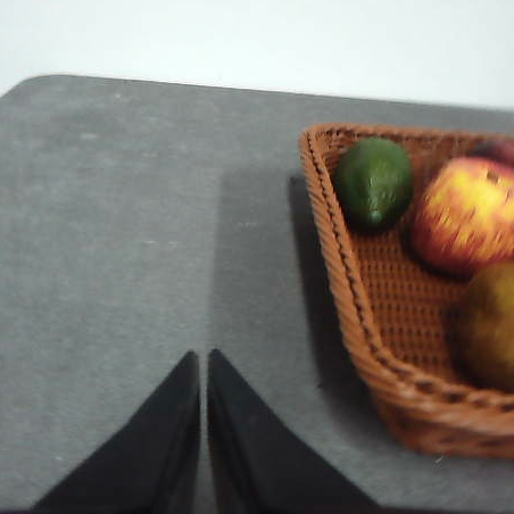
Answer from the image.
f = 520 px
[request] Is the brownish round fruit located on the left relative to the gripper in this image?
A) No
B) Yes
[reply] A) No
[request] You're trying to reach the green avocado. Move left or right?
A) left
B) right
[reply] B) right
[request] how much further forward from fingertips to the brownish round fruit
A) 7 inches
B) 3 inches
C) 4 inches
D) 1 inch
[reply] C) 4 inches
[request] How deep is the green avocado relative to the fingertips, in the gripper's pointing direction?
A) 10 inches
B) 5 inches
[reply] A) 10 inches
